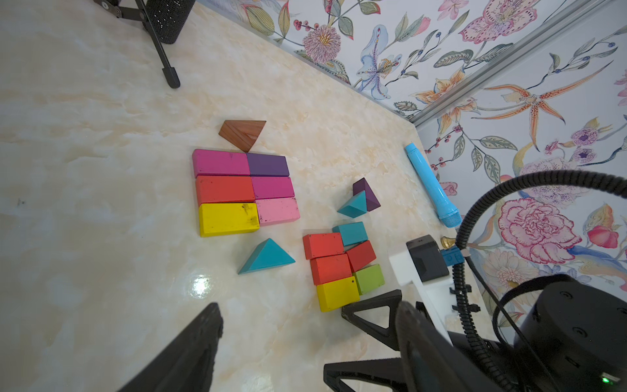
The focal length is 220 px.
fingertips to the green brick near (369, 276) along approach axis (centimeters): 18.0
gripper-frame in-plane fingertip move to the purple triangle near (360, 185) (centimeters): right: 9.0 and down: 8.4
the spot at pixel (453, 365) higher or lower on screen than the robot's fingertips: lower
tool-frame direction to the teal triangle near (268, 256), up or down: down
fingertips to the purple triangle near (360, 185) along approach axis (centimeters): 29.7
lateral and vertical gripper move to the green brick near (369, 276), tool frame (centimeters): right: 8.9 and down: 17.1
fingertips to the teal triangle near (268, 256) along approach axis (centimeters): 11.5
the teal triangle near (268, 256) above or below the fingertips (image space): above
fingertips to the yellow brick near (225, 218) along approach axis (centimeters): 13.4
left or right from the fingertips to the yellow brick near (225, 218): left
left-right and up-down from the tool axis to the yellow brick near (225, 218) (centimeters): left: 9.0 and down: 4.2
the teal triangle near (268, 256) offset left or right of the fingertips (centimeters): left: 4.4
